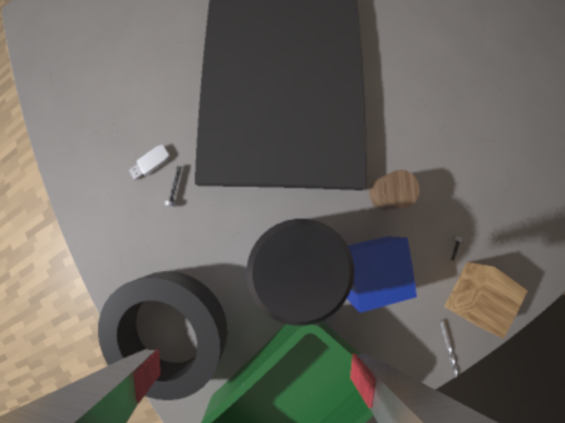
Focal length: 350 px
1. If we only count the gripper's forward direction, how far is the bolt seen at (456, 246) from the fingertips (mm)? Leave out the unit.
184
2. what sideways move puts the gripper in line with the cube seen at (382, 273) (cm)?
right by 10.1
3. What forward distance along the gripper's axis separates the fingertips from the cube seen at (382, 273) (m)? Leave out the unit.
0.143
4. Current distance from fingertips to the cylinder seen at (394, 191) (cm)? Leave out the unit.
20.4
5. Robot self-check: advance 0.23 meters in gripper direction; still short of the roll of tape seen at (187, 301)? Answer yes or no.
No.
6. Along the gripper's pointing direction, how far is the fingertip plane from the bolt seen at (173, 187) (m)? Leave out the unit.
0.194
